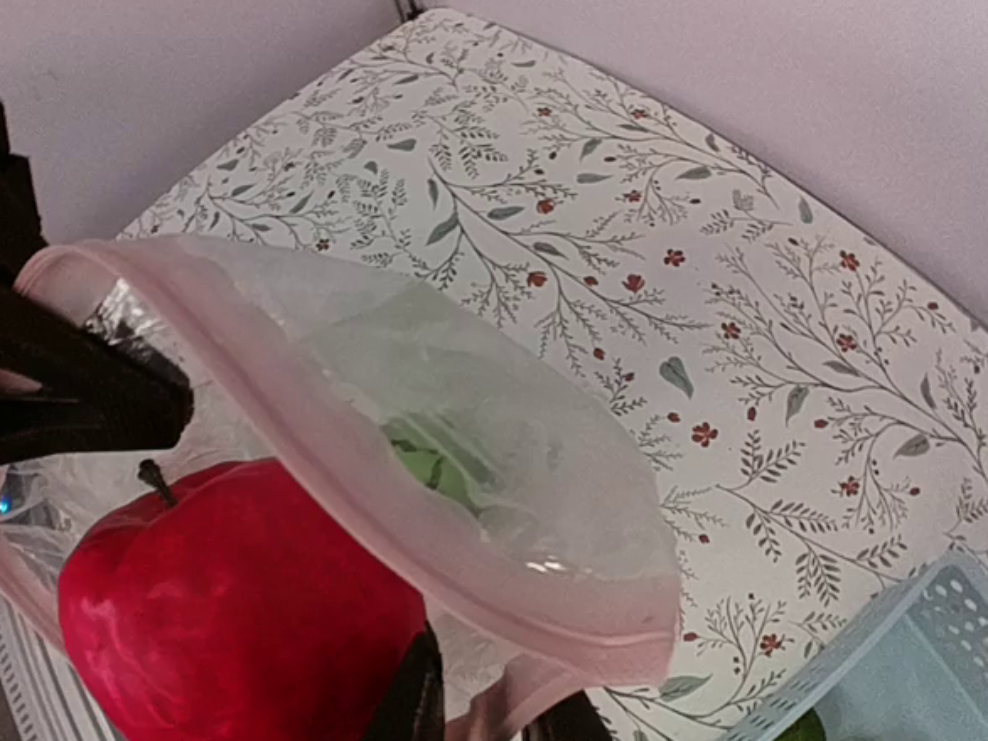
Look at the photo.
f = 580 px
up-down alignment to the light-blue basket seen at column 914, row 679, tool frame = Down 20 cm.
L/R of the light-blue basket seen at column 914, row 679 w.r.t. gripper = Right.
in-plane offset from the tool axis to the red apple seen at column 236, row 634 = Left 4 cm, up 1 cm.
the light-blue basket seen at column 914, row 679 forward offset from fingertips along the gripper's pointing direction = 7 cm.
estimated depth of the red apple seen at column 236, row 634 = 8 cm.
